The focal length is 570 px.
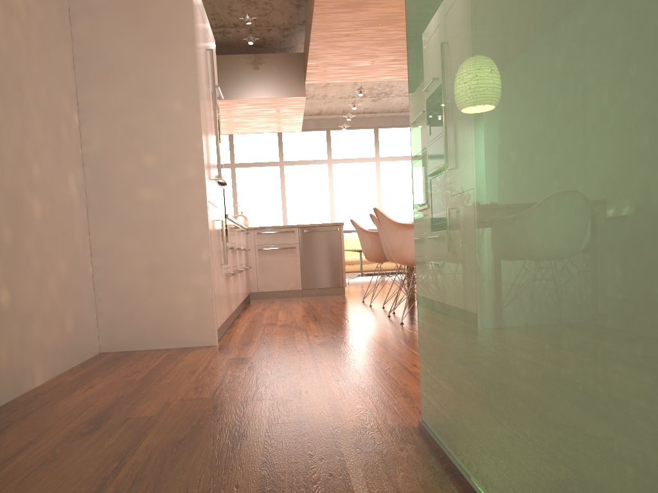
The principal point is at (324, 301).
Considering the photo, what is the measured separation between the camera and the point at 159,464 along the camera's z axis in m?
1.54

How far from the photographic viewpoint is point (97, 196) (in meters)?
3.43

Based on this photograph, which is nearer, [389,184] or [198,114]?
[198,114]

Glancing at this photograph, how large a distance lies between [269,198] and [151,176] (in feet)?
28.4

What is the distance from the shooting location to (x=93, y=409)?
84.5 inches

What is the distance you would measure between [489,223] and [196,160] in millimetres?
2728

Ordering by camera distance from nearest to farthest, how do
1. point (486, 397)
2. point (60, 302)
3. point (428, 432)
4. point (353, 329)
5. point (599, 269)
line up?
point (599, 269) < point (486, 397) < point (428, 432) < point (60, 302) < point (353, 329)

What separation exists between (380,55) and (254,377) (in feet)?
17.2

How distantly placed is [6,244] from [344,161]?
400 inches

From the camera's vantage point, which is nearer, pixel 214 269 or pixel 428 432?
pixel 428 432

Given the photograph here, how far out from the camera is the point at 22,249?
8.40 feet

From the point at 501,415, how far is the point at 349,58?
20.9 feet

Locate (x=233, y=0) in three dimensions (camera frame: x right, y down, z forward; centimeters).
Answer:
(-102, -337, 634)

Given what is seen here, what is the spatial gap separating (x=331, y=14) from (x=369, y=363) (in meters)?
4.03

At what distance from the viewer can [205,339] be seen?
3.55 metres

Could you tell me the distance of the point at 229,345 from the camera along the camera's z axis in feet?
11.5

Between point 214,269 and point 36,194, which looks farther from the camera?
point 214,269

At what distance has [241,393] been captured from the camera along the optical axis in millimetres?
2286

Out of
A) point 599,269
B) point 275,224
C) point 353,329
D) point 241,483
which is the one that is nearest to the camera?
point 599,269

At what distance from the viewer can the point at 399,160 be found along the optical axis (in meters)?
12.1

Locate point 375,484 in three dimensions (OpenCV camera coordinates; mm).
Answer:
(118, 429, 1326)

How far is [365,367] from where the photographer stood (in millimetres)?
2653

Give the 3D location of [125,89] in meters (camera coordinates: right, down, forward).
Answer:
(-1.19, -1.27, 3.39)
